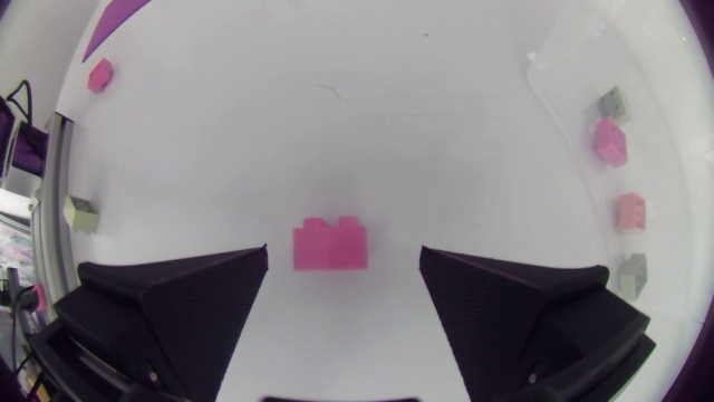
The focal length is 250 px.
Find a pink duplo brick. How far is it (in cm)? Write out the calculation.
Location: (328, 247)
Opposite edges: (293, 243), (366, 243)
Size in the image = 366 − 293 = 73 px
Actual size ≈ 3.1 cm
Depth = focal length × actual size ÷ size in the image = 250 × 3.1 ÷ 73 = 10.6 cm
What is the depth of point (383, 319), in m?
0.125
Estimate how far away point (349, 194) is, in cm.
14.0
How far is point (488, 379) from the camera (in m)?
0.048
